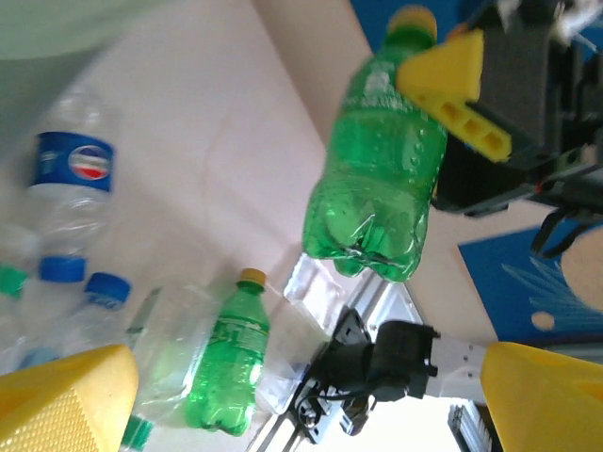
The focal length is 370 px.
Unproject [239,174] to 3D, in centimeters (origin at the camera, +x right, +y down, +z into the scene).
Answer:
(-8.1, -6.6, 48.3)

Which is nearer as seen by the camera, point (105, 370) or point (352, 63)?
point (105, 370)

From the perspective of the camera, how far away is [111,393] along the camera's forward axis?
0.276ft

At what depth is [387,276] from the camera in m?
0.173

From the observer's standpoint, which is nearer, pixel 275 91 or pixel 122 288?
pixel 122 288

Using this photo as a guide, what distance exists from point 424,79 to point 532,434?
0.143 meters

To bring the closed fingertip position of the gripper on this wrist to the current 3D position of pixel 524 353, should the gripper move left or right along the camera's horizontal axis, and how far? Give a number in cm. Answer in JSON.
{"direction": "right", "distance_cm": 4.8}

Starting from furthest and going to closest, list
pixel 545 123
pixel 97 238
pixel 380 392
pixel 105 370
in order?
pixel 380 392 → pixel 97 238 → pixel 545 123 → pixel 105 370

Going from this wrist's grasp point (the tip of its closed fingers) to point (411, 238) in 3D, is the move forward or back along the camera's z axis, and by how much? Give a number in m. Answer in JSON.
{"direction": "forward", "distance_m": 0.066}

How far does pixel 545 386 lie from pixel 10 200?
35.1 centimetres

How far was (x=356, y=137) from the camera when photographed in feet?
0.574

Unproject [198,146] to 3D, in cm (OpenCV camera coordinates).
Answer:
(-12.4, -9.5, 44.3)

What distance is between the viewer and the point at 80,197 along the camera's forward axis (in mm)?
276

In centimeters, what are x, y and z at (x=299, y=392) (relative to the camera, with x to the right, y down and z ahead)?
(-0.4, 20.3, 45.0)

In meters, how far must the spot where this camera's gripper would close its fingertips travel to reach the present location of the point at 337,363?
0.413

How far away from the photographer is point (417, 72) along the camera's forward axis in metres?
0.170

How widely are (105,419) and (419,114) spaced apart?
16.6 centimetres

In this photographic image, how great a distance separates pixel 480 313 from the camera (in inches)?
28.63

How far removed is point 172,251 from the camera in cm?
38.1

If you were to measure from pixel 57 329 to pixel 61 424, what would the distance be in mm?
229

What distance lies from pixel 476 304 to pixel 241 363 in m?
0.553

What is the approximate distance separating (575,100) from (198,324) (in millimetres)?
298

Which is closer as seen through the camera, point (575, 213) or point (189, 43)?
point (575, 213)

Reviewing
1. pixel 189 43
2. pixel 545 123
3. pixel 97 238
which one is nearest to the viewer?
pixel 545 123

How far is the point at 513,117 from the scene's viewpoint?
15.4 cm

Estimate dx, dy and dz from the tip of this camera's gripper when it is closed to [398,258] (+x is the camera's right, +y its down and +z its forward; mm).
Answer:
(40, -20, 67)

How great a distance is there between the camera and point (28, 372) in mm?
77
